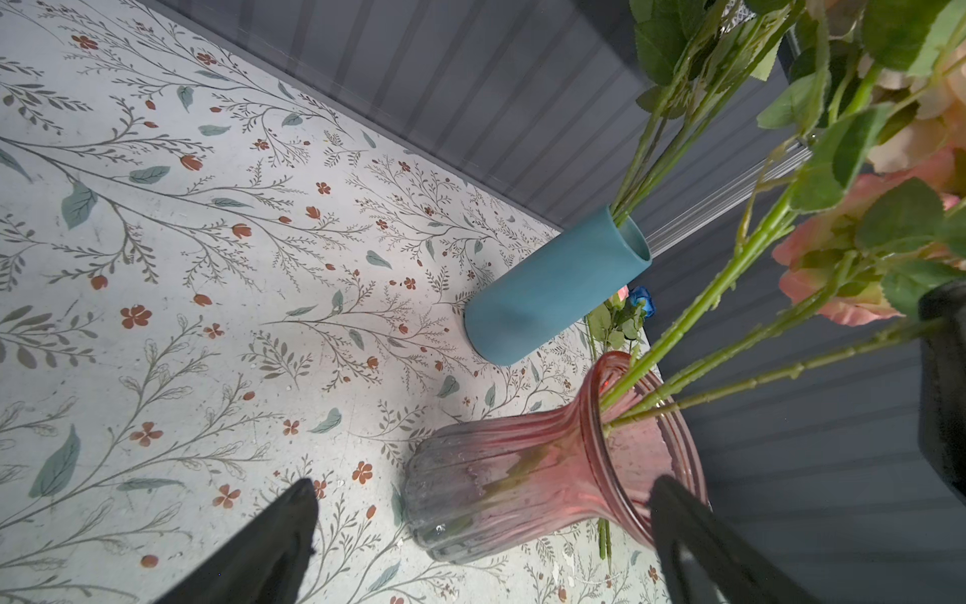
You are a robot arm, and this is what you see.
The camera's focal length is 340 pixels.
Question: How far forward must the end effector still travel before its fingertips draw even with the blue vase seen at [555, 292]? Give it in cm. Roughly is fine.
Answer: around 25 centimetres

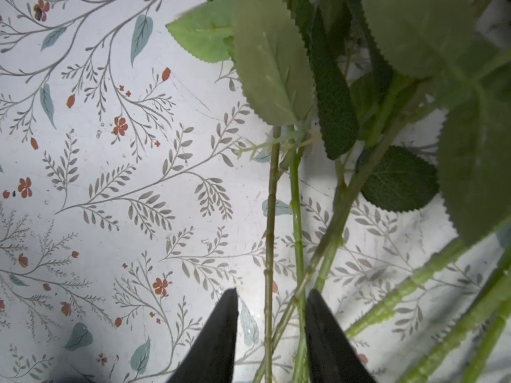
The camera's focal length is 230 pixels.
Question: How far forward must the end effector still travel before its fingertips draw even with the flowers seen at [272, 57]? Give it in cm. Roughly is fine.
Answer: around 3 centimetres

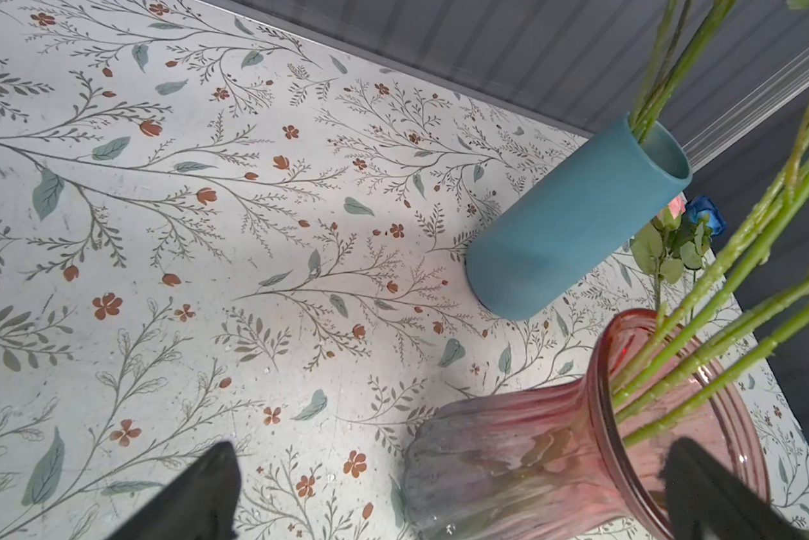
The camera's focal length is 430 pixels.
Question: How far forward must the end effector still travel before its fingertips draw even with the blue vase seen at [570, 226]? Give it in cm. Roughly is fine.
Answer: around 25 centimetres

